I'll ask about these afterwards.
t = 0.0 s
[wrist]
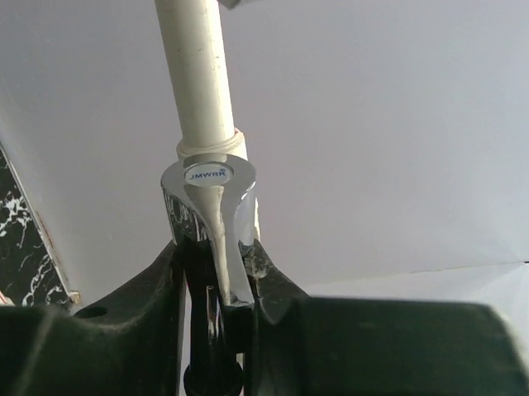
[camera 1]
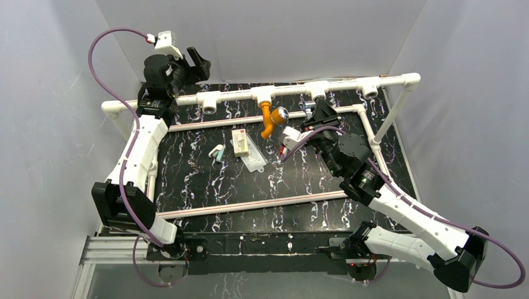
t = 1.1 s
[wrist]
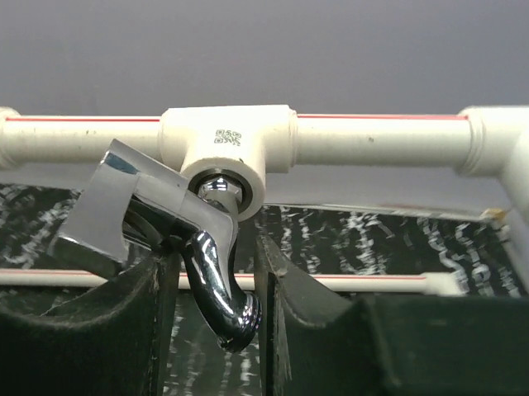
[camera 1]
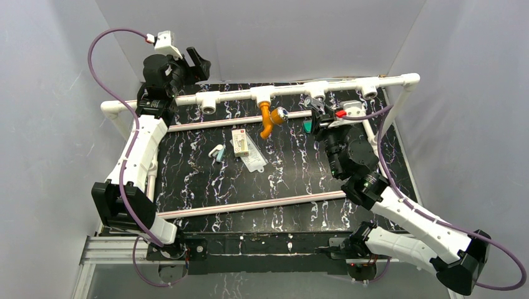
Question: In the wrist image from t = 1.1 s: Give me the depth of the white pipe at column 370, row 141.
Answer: 16.8 centimetres.

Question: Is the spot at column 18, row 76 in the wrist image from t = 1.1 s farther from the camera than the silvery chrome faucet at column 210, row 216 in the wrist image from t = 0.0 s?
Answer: Yep.

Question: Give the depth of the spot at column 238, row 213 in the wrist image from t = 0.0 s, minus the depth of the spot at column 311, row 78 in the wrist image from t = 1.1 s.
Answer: -48.0 centimetres.

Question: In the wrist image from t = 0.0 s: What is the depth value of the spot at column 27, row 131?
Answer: 57.2 centimetres.

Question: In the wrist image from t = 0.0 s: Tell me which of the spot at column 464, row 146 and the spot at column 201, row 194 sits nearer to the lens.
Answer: The spot at column 201, row 194.

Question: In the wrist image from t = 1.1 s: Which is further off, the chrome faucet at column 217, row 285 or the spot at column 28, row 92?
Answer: The spot at column 28, row 92.

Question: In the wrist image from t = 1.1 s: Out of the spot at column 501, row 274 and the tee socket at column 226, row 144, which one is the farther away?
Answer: The spot at column 501, row 274.

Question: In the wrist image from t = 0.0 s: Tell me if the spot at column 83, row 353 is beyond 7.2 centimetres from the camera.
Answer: Nope.

